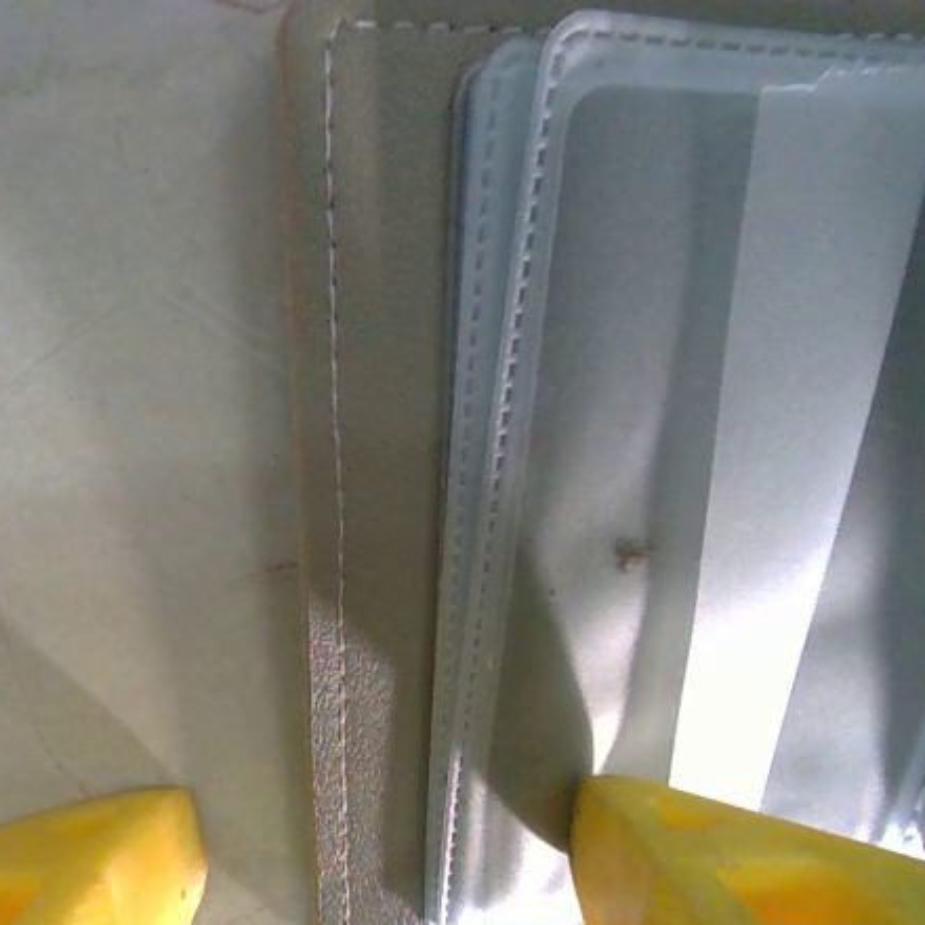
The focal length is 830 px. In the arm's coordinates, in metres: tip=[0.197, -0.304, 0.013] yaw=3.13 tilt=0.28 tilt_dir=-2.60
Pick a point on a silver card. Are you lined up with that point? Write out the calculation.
Silver card: pixel (823, 421)
Where the gripper would land: (375, 819)
Gap right in the picture ≈ 0.045 m
Gap up in the picture ≈ 0.045 m
Picture right, in the arm's axes = (cos(yaw), sin(yaw)) = (cos(3.13), sin(3.13)) = (-1.000, 0.012)
Picture up, in the arm's axes = (-sin(yaw), cos(yaw)) = (-0.012, -1.000)
Move = gap right × picture right + gap up × picture up = 0.045 × (-1.000, 0.012) + 0.045 × (-0.012, -1.000) = (-0.046, -0.044) m
New position = tip + move = (0.197, -0.304) + (-0.046, -0.044) = (0.151, -0.348) m
Distance to move = √((-0.046)² + (-0.044)²) = 0.064 m
Lined up (within 0.02 m)? 0.064 ≥ 0.02, so no
